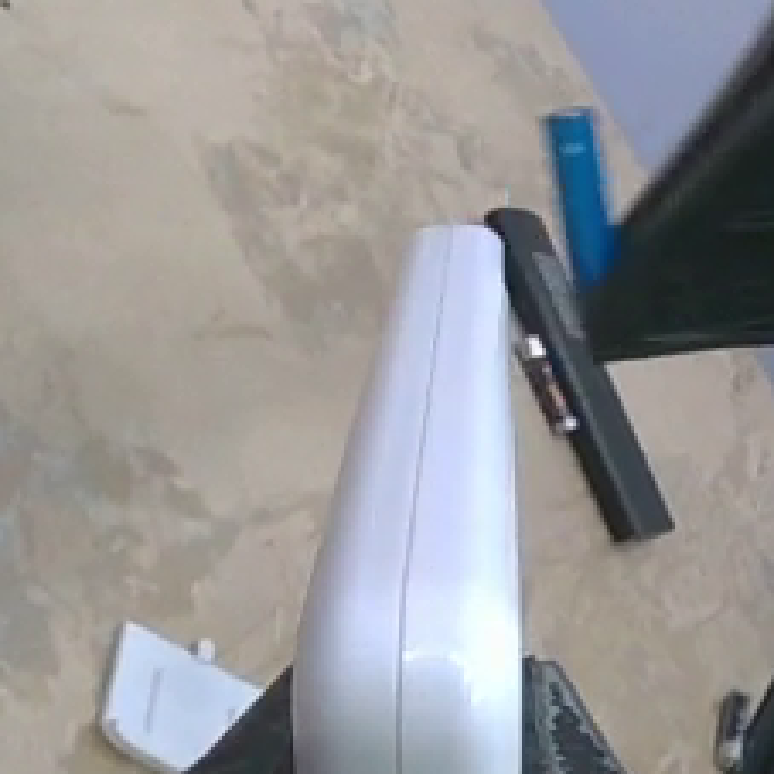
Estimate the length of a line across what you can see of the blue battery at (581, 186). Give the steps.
Actual size ≈ 3.3 cm
Endpoints: (567, 109), (598, 280)
Apparent size = √((598 - 567)² + (280 - 109)²) = 174 px
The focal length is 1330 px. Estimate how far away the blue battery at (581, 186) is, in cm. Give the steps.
Distance = focal length · actual size / apparent size = 1330 · 3.3 / 174 = 25.2 cm
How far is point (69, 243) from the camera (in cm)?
36.7
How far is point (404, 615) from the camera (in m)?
0.095
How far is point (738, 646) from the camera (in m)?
0.585
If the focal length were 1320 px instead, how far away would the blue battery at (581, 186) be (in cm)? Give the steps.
Distance = focal length · actual size / apparent size = 1320 · 3.3 / 174 = 25.0 cm
